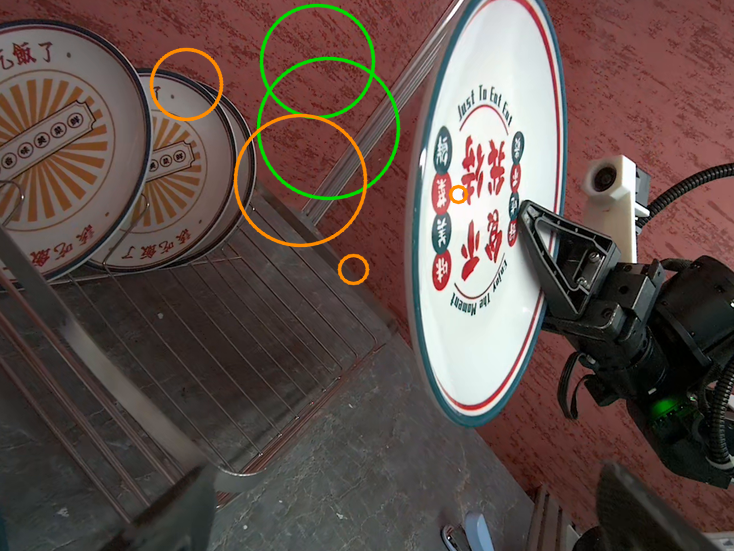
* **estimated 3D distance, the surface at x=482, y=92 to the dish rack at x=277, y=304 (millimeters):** 433
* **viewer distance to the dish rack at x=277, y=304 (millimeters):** 555
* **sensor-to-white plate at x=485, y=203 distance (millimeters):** 201
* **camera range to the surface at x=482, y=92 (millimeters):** 177
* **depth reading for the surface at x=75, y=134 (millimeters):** 295
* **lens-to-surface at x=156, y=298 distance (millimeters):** 414
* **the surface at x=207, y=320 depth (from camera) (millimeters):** 441
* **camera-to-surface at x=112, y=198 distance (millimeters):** 282
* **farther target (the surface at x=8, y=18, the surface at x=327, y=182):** surface at x=327, y=182
